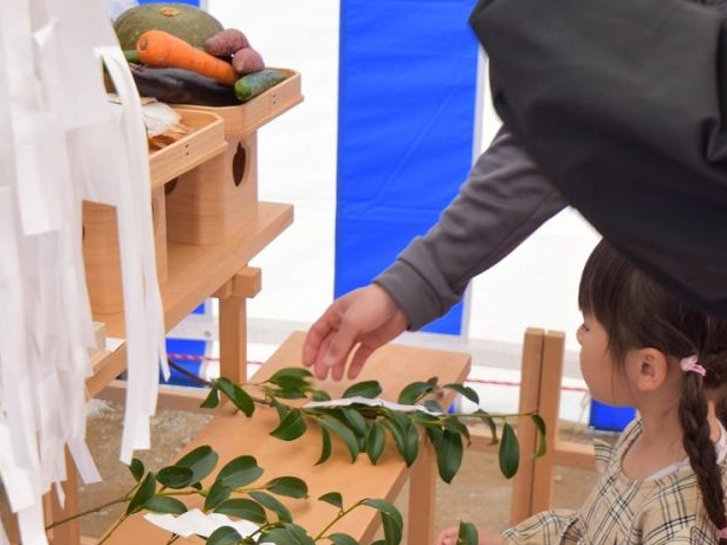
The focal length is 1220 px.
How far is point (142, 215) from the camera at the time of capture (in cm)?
60

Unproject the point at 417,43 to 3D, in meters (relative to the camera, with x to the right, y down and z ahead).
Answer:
(0.11, -0.47, 2.53)

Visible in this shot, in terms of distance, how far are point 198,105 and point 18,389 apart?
0.84 metres

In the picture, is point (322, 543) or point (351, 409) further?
point (351, 409)

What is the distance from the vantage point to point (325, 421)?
129 centimetres

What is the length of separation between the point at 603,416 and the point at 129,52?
191cm

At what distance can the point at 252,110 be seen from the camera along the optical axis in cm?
135

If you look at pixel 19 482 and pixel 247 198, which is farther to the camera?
pixel 247 198

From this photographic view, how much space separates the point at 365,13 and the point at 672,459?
1.44 meters

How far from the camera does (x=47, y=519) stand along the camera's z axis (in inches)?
67.2

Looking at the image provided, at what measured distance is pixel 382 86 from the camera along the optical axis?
8.43ft

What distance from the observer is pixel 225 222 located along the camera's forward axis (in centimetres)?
140

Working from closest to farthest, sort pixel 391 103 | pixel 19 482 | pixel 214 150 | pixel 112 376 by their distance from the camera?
pixel 19 482, pixel 112 376, pixel 214 150, pixel 391 103

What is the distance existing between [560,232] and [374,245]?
0.40m

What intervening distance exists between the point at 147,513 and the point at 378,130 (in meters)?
1.64

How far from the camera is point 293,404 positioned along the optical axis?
1358 mm

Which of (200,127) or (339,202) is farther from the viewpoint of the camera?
(339,202)

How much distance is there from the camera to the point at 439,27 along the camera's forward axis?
250 centimetres

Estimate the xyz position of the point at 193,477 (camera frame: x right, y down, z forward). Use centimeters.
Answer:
(-15, 18, 108)

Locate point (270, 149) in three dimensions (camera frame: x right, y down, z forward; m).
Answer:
(-0.21, -0.27, 2.67)

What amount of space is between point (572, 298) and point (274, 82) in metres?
1.42

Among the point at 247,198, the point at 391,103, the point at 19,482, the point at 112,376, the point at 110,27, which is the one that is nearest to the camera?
the point at 19,482

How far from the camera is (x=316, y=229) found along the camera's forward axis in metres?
2.70
